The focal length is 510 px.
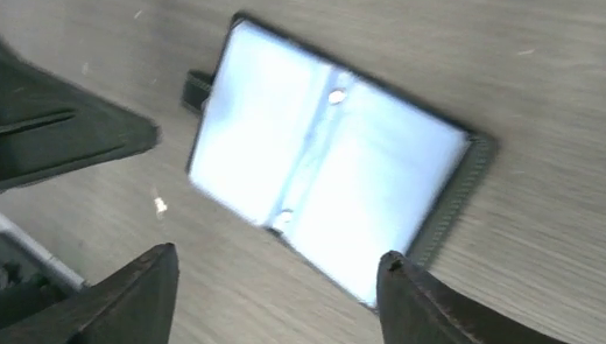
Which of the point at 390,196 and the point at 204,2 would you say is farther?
the point at 204,2

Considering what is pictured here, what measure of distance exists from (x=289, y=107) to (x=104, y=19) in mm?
174

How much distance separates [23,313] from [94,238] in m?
0.08

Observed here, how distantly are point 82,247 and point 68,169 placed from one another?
0.21 m

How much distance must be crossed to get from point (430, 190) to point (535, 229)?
0.05m

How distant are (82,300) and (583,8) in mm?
200

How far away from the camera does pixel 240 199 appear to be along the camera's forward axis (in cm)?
27.7

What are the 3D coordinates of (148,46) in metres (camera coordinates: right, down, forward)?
(-0.100, -0.081, 0.328)

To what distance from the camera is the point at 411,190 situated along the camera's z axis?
0.745 feet

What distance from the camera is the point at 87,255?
1.290 feet

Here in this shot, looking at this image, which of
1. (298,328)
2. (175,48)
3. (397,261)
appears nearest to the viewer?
(397,261)

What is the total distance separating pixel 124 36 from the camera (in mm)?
339

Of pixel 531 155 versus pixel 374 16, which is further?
pixel 374 16

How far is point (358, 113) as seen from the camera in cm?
24.3

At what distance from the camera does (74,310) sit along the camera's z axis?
9.2 centimetres

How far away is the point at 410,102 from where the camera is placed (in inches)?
9.04

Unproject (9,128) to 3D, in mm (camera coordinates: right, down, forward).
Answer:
(-121, -18, 203)

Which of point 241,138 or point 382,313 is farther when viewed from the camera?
point 241,138

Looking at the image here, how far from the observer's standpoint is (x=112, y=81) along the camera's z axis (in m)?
0.35

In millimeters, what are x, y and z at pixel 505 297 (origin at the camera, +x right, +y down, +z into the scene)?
(90, 56, 223)

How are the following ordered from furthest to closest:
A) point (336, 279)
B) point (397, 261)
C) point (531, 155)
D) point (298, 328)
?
1. point (298, 328)
2. point (336, 279)
3. point (531, 155)
4. point (397, 261)

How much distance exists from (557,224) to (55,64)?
1.183ft

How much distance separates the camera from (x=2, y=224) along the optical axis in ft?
1.52
